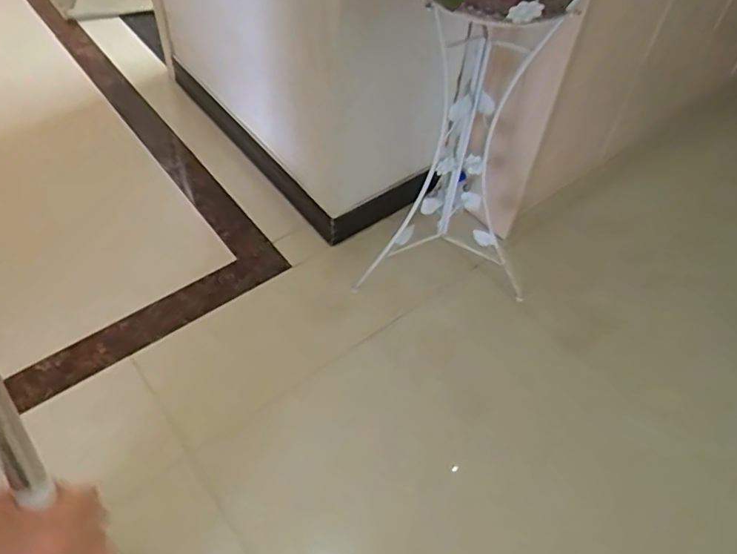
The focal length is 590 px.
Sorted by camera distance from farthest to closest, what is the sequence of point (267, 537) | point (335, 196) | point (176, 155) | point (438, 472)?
point (176, 155) > point (335, 196) > point (438, 472) > point (267, 537)

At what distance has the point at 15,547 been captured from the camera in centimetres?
38.6

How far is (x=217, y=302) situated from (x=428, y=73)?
0.705 meters

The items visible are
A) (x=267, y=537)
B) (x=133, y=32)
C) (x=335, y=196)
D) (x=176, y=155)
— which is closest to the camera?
(x=267, y=537)

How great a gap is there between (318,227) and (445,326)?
41.3 cm

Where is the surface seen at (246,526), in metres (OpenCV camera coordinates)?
(-0.224, 0.454, 1.106)

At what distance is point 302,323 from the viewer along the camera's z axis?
1.369 m

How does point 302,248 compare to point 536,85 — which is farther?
point 302,248

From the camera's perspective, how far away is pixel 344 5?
1081 millimetres

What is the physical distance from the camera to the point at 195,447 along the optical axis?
118.6 cm

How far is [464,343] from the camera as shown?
1.364m

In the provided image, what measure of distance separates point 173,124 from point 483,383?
1200 millimetres

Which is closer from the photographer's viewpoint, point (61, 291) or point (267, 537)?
point (267, 537)

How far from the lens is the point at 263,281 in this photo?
56.25 inches

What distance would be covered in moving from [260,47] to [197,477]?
95.2cm

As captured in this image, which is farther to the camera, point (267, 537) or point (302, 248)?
point (302, 248)

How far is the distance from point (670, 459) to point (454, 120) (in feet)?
2.659

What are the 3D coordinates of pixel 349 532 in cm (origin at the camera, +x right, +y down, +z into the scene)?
(-3.7, 47.4, 114.0)

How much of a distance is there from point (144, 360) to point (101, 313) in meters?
0.361

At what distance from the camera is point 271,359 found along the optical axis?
4.336 ft

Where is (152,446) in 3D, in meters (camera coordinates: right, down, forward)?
(-0.422, 0.331, 1.168)

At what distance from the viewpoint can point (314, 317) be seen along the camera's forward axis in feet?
4.535

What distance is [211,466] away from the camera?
3.833 ft
